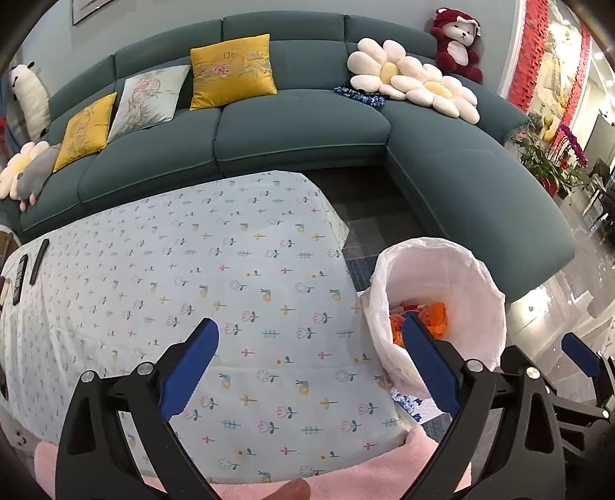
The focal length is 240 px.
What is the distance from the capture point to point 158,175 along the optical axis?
0.740 meters

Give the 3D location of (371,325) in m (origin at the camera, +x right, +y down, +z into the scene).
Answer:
(0.075, 0.090, 0.267)

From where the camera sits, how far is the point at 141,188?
74.5 centimetres

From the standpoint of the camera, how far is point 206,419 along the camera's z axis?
21.7 cm

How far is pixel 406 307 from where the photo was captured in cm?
48.9

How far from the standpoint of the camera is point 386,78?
3.399ft

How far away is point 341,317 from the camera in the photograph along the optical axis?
309 mm

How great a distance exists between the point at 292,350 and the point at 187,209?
342mm

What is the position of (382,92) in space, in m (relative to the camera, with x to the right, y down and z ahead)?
(0.395, -0.839, 1.017)

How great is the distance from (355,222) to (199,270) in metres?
0.782

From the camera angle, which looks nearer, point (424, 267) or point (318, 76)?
point (424, 267)

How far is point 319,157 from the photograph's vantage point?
2.848ft

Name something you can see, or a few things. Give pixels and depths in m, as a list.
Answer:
- floral cloth (192,277): 0.340 m
- teal corner sofa (300,127): 0.789 m

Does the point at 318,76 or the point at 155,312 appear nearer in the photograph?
the point at 155,312

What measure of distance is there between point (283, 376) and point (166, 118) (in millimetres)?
1113

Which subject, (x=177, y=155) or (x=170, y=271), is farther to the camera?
(x=177, y=155)

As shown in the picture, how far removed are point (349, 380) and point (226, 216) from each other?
1.124 ft

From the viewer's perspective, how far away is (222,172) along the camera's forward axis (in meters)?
0.841
